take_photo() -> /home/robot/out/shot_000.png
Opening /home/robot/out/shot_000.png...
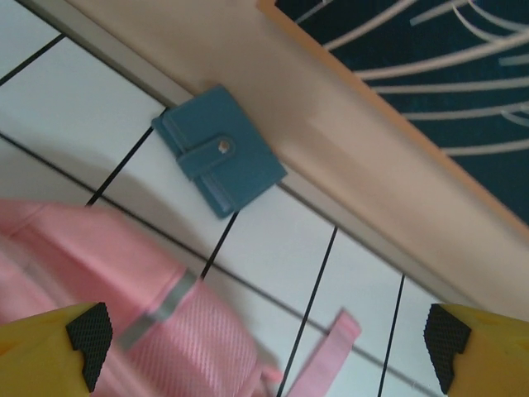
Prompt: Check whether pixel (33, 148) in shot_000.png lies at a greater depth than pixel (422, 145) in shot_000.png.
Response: No.

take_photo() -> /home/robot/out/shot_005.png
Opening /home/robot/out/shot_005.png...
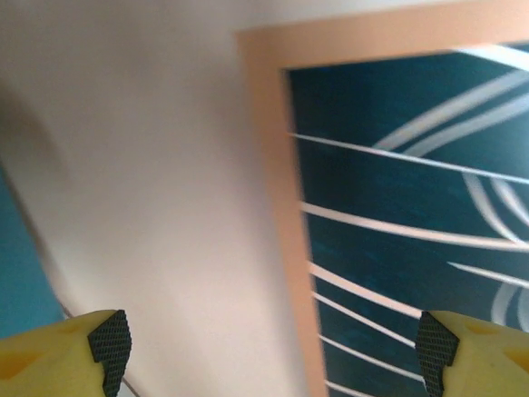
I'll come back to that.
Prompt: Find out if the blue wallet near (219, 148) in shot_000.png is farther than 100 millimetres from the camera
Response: Yes.

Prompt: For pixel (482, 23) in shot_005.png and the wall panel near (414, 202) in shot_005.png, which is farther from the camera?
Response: The wall panel near (414, 202) in shot_005.png.

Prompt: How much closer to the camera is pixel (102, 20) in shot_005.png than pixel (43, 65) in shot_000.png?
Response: 162 millimetres.

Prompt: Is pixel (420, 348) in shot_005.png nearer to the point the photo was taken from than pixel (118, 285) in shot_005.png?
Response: Yes.

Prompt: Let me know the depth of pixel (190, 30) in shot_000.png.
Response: 264 millimetres.

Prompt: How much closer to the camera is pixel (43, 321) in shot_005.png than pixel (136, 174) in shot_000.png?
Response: 122 millimetres.

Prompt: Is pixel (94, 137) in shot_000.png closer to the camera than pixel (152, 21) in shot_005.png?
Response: No.

